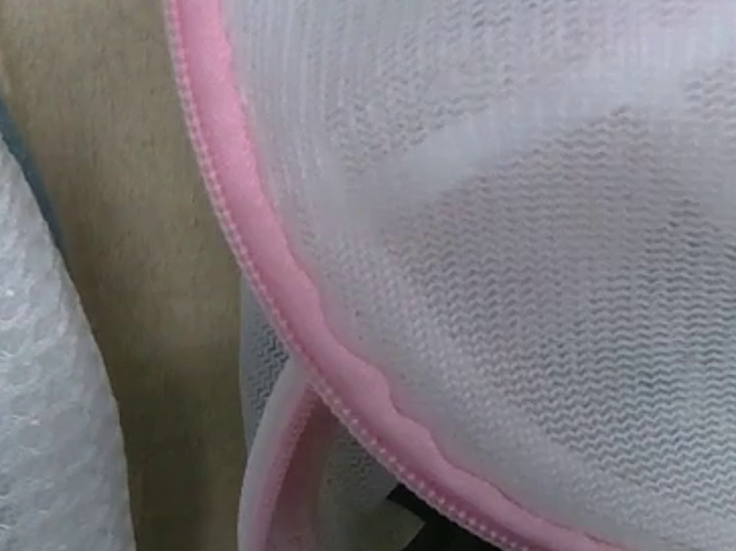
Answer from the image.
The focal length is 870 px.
Input: Looking from the camera, how much further away is the point at (61, 215) than the point at (447, 37)? Measure in inches. Just the number.
Output: 2.1
Input: What's the spatial distance between the point at (601, 274) and the point at (61, 215)? Measure in inches. Just the number.
Output: 3.4
Input: how far away is the point at (509, 67) from the camera in this shot
Measure in inches. Just the number.
Output: 3.3
